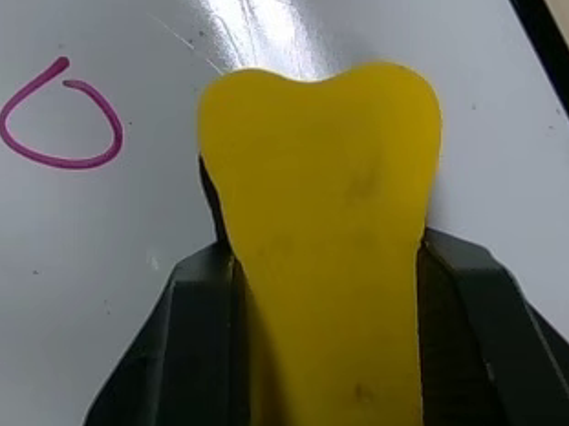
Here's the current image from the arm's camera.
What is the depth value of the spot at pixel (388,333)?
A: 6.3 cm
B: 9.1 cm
B
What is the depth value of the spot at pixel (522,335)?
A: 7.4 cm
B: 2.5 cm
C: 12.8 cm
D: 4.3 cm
A
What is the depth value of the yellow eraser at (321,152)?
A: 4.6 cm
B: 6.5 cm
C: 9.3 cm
C
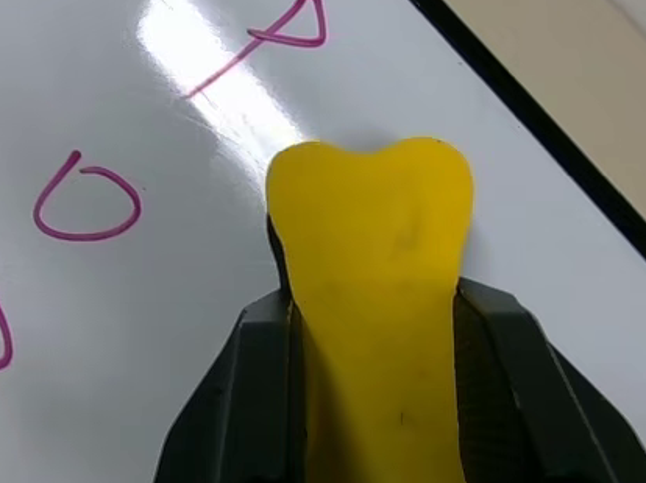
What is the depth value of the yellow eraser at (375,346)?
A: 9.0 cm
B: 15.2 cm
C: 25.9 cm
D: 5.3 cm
A
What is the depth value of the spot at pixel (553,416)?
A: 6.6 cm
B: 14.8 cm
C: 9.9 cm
A
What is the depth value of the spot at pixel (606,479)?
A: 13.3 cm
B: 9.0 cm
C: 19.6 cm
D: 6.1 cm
D
